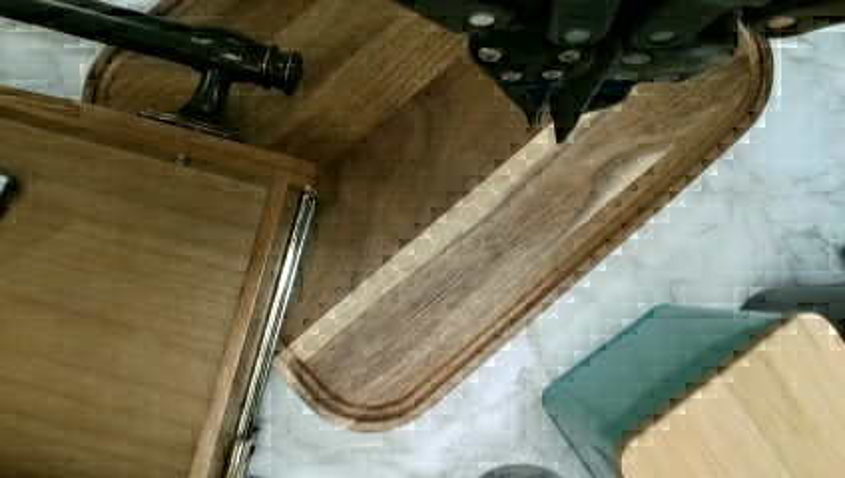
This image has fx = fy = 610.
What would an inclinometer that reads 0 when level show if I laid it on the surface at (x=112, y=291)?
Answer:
approx. 2 deg
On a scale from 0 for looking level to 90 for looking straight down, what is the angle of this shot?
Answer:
approx. 85 deg
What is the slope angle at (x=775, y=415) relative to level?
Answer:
approx. 0 deg
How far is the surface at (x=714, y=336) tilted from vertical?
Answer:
approx. 1 deg
